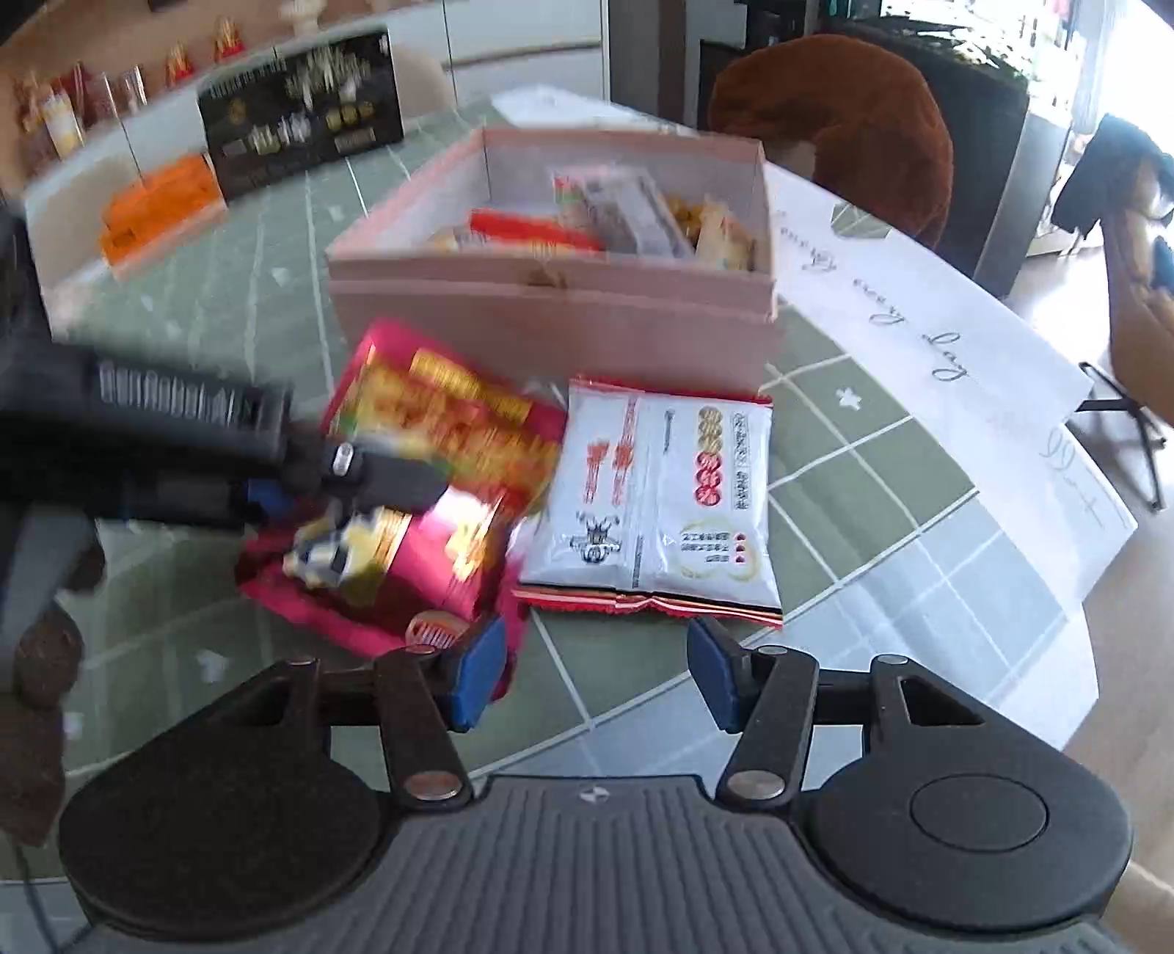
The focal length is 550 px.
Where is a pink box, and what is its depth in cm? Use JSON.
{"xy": [558, 323], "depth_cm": 22.0}
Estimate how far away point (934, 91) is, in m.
1.207
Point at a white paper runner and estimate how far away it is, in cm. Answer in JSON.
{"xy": [940, 353], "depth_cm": 26.2}
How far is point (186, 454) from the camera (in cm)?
11.0
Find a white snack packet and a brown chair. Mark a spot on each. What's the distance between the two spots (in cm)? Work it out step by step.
White snack packet: at (661, 500), depth: about 19.4 cm
Brown chair: at (837, 125), depth: about 69.5 cm
Difference across the image: about 72.9 cm
Depth difference = 69.5 - 19.4 = 50.1 cm
Total distance = sqrt(difference across the image^2 + depth difference^2) = sqrt(72.9^2 + 50.1^2) = 88.5 cm
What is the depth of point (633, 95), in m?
2.818
